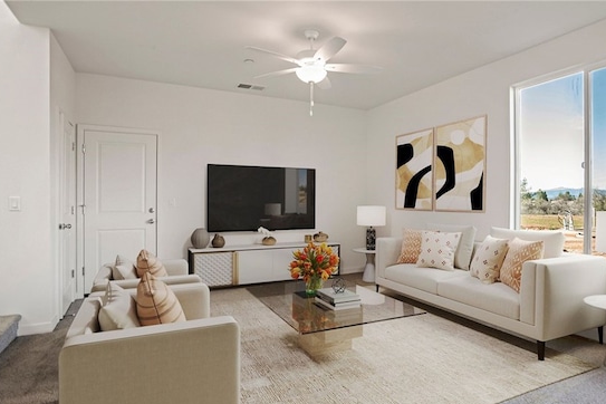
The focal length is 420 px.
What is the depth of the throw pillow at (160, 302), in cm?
197.7
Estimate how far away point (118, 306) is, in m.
1.84
